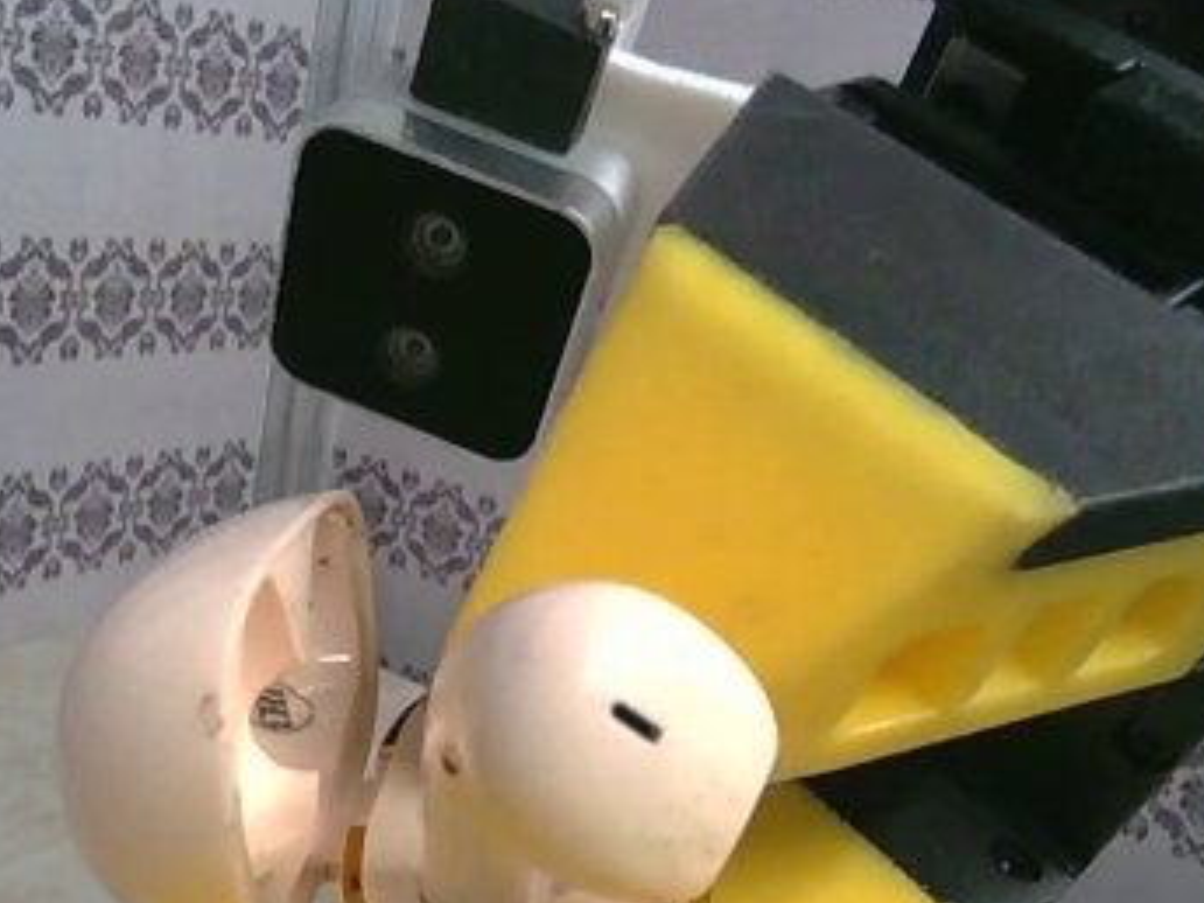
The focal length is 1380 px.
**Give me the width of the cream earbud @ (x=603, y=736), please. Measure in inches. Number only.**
0.7

